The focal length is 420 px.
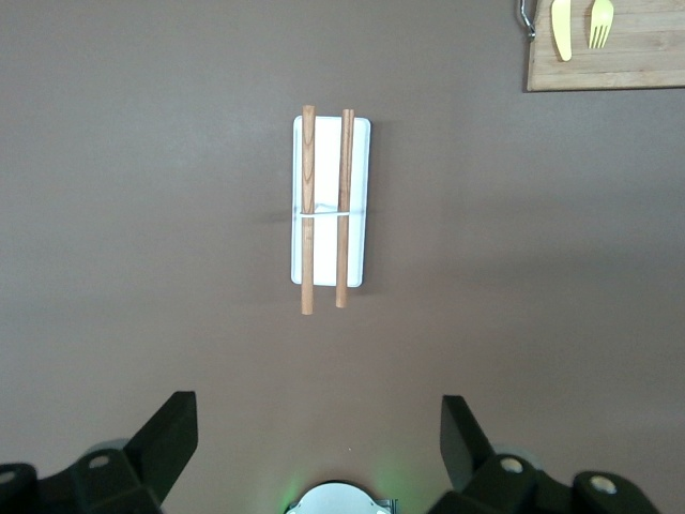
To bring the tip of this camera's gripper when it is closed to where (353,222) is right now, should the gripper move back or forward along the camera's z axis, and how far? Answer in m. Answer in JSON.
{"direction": "forward", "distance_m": 0.424}

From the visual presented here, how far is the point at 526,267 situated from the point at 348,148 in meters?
0.322

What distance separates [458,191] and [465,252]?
90mm

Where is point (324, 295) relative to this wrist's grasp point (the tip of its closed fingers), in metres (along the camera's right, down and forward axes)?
(-0.022, -0.012, 0.467)

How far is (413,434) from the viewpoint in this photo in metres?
0.682

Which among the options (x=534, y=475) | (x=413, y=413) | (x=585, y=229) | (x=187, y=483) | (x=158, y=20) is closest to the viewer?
(x=534, y=475)

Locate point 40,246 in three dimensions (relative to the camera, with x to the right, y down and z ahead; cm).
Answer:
(-46.9, -2.3, 63.0)

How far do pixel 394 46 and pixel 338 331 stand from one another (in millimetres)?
412

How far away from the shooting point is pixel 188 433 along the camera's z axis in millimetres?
145

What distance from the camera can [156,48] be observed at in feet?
1.831

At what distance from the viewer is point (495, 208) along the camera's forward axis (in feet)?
1.939

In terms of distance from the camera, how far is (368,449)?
2.269 ft

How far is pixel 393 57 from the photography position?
0.549 m

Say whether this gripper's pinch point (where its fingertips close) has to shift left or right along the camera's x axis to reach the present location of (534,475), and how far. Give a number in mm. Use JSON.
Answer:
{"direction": "right", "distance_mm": 57}

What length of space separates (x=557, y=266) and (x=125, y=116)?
2.154 ft

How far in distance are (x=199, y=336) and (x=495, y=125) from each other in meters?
0.539

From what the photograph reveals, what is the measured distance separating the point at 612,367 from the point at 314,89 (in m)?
0.613

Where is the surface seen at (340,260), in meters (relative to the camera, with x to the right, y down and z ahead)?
(-0.006, -0.001, 0.535)

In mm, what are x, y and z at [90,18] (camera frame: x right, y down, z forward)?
(-343, -326, 553)

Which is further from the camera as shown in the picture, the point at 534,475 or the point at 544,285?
the point at 544,285

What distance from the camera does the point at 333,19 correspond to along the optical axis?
54.1 centimetres

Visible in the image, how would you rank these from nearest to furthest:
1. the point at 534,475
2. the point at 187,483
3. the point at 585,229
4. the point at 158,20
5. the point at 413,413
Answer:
the point at 534,475
the point at 158,20
the point at 585,229
the point at 413,413
the point at 187,483

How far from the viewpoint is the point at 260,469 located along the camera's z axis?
0.709 meters

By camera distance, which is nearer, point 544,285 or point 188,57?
point 188,57

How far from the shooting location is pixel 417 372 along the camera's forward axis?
2.150 ft

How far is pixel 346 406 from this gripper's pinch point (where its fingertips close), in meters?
0.539

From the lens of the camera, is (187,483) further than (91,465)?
Yes
